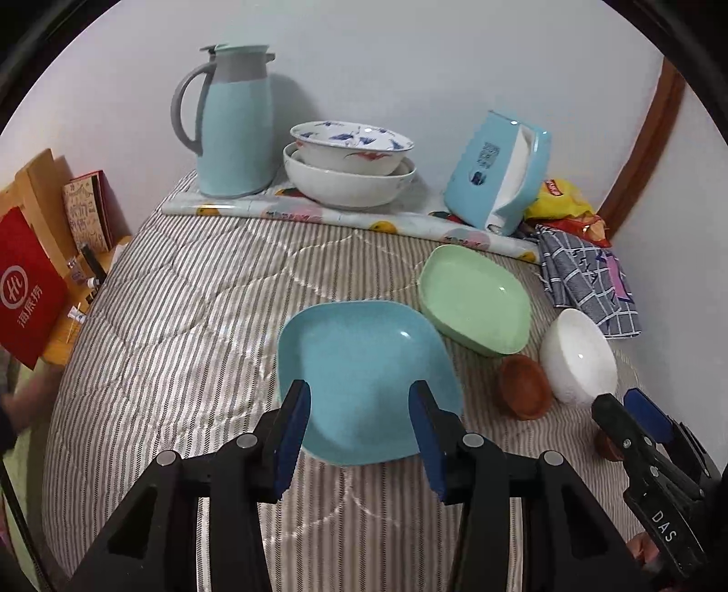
### Tell which is farther away: the blue square plate at (364, 378) or the green square plate at (476, 298).
green square plate

### Depth reading at the rolled sheet at (345, 216) (centimetres)? No need to be exact. Just the number.
35

### Check whether the distance from the camera to the blue jug at (229, 121) exceeds 50 centimeters. Write 1 for yes and 0 for no.
0

### Tell me the distance between the camera and the point at (166, 387). Answer in centimetres. No need to be exact. Just the number.
20

### checking depth order, the white bowl at (578, 358) or the point at (548, 193) nearer the camera?
white bowl at (578, 358)

### Tell me which of the point at (448, 537) and the point at (576, 344) sits nearer to the lens.
point at (448, 537)

### does the small brown bowl at (523, 385) sit further than 60 centimeters away from the lens
Write 1 for yes and 0 for no.
0

